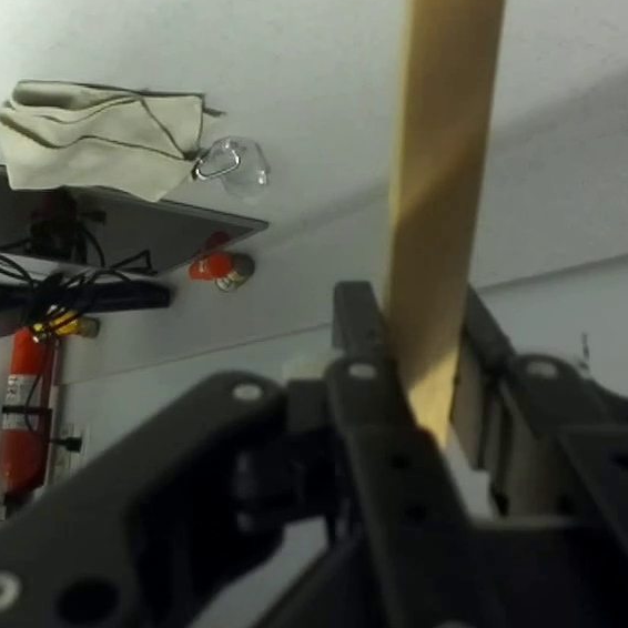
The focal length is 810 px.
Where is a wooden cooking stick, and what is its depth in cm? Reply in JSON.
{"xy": [451, 108], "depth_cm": 12.8}
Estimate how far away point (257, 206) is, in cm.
79.6
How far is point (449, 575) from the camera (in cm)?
7.7
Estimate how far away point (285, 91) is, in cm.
55.2
